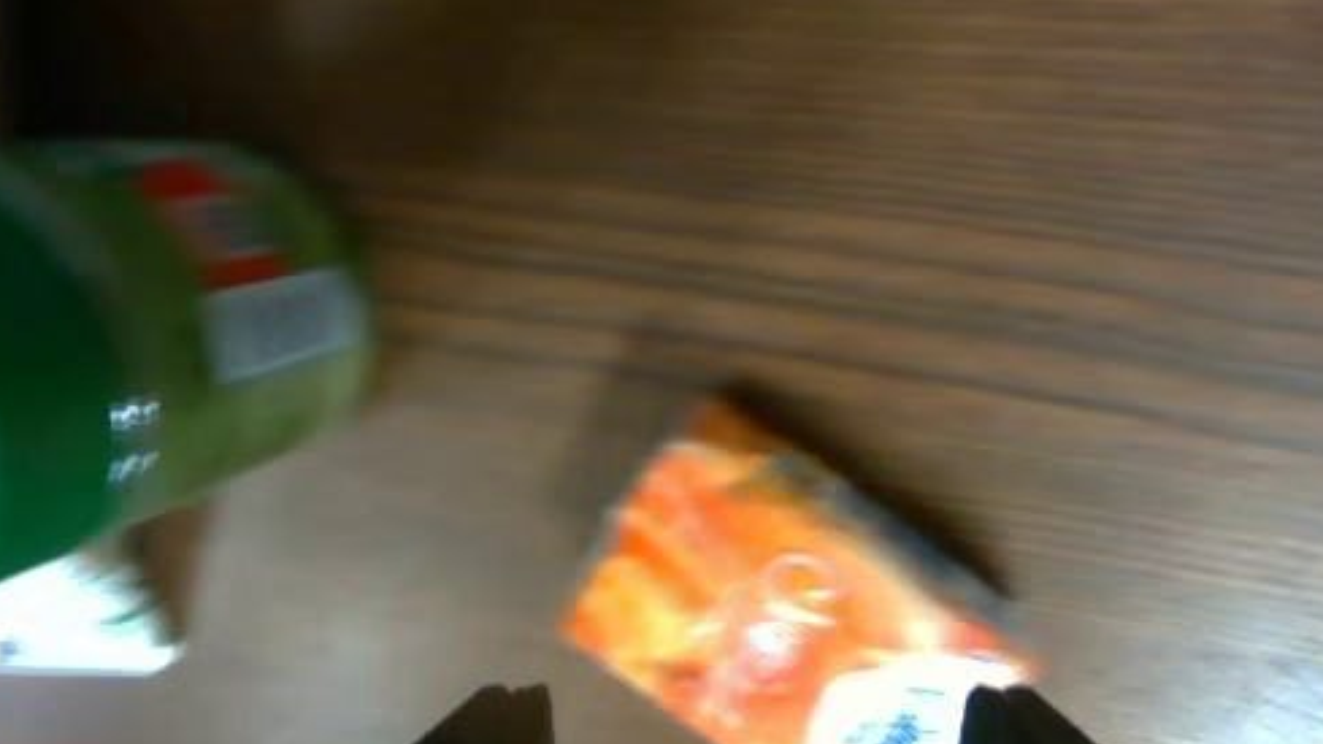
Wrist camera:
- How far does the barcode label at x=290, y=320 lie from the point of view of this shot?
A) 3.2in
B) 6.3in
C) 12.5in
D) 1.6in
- B) 6.3in
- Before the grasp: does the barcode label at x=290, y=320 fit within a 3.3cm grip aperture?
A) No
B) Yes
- B) Yes
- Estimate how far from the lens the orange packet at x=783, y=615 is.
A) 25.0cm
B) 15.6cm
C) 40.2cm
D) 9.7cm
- B) 15.6cm
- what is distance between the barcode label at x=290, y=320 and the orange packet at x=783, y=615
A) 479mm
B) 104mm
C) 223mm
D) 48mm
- B) 104mm
